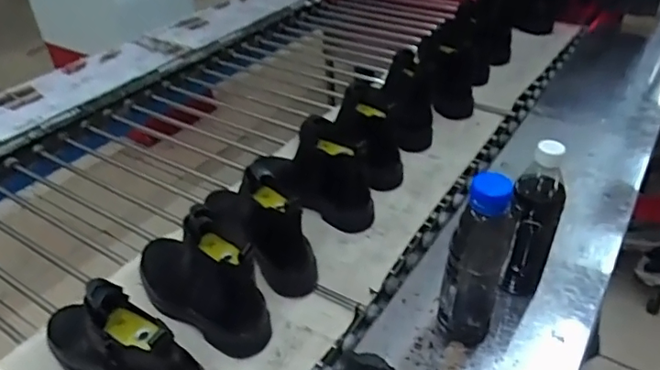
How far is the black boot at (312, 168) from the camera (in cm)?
84.8
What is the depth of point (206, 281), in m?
0.640
